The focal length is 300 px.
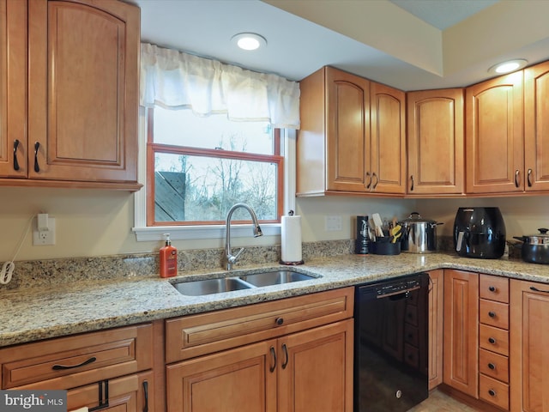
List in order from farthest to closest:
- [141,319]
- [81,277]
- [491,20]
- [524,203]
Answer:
1. [524,203]
2. [491,20]
3. [81,277]
4. [141,319]

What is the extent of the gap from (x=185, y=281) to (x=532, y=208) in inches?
95.5

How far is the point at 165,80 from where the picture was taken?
1.67 m

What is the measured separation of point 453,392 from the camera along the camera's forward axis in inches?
79.3

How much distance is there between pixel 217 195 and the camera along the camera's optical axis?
1.92 metres

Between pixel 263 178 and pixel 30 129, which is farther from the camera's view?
pixel 263 178

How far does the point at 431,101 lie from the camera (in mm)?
2277

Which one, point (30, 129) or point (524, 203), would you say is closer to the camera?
point (30, 129)

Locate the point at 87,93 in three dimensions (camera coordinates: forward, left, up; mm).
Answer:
(1238, 770, 466)

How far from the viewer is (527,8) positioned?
166 cm

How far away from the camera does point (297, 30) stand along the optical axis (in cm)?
151

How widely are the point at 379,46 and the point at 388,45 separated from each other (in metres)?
0.08

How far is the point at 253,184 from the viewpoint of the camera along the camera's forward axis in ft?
6.76

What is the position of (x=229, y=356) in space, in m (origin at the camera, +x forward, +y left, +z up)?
(1.22, 0.18, -0.61)

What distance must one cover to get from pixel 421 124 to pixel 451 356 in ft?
5.40

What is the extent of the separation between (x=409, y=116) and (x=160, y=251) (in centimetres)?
204

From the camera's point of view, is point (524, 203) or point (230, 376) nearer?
point (230, 376)

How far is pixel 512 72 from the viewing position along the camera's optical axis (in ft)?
6.51

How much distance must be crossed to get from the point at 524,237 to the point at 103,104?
250 centimetres

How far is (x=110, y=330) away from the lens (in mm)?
1009

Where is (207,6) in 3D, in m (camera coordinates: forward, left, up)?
(1.33, 0.30, 0.88)

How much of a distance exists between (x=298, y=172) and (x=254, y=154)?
34cm

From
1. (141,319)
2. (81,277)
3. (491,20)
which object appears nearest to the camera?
(141,319)
